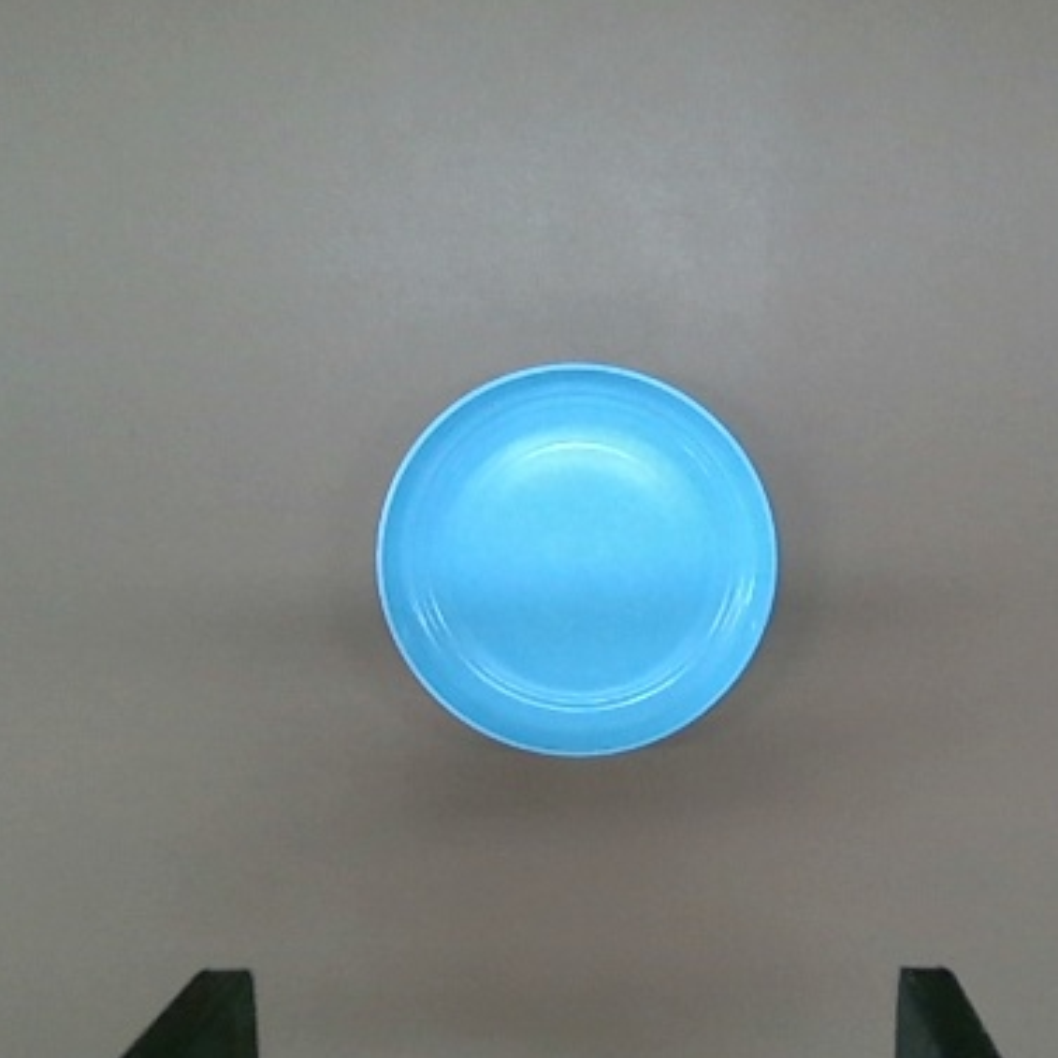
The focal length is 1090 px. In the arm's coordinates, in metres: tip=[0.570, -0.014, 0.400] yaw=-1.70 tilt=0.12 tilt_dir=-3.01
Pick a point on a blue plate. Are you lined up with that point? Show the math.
Blue plate: pixel (573, 534)
Where the gripper would land: (602, 541)
Error right in the picture ≈ -0.015 m
Error up in the picture ≈ 0.004 m
Picture right, in the arm's axes = (cos(yaw), sin(yaw)) = (cos(-1.70), sin(-1.70)) = (-0.129, -0.992)
Picture up, in the arm's axes = (-sin(yaw), cos(yaw)) = (0.992, -0.129)
Move = error right * picture right + error up * picture up = -0.015 * (-0.129, -0.992) + 0.004 * (0.992, -0.129) = (0.006, 0.014) m
New position = tip + move = (0.570, -0.014) + (0.006, 0.014) = (0.576, 0.000) m
Length of the move = sqrt(0.006^2 + 0.014^2) = 0.015 m
Lined up (within 0.02 m)? 0.015 < 0.02, so yes
